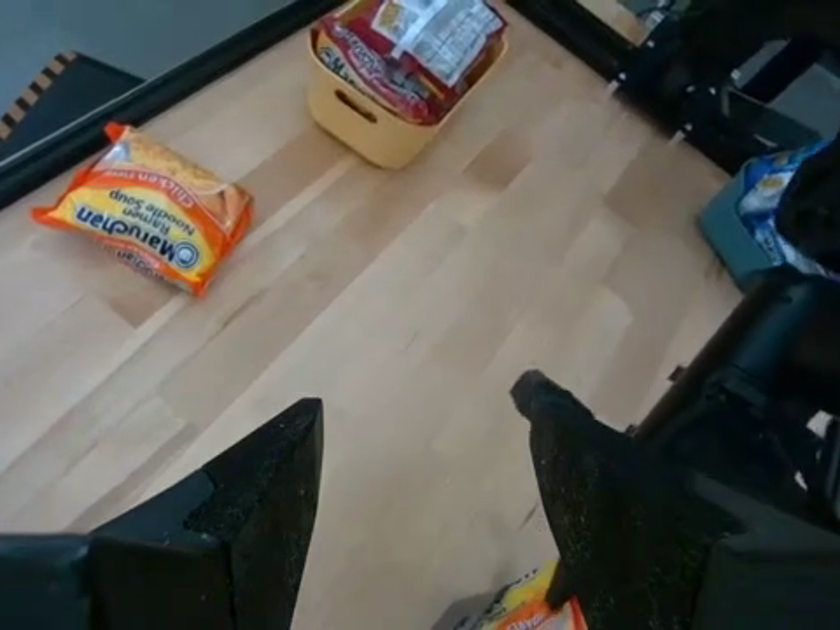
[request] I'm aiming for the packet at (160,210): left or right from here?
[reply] left
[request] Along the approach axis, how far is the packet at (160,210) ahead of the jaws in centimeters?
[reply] 33.9
